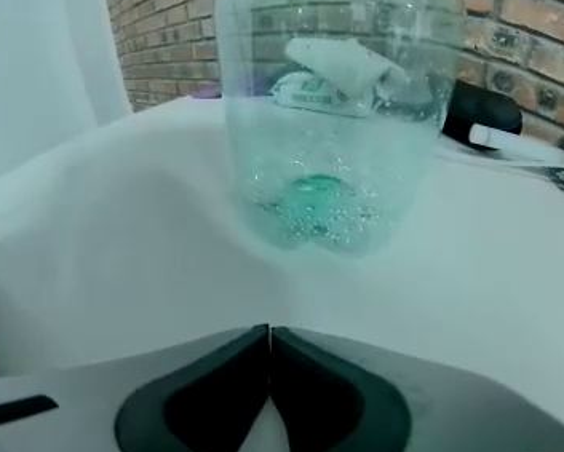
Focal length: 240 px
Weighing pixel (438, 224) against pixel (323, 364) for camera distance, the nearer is pixel (323, 364).
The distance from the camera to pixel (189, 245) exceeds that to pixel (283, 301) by 2.9 centimetres.
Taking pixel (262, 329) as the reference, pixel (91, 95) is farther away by 77.8 centimetres.
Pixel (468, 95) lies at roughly 23.1 centimetres from the camera.
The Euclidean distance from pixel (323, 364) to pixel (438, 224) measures 14.1 centimetres.
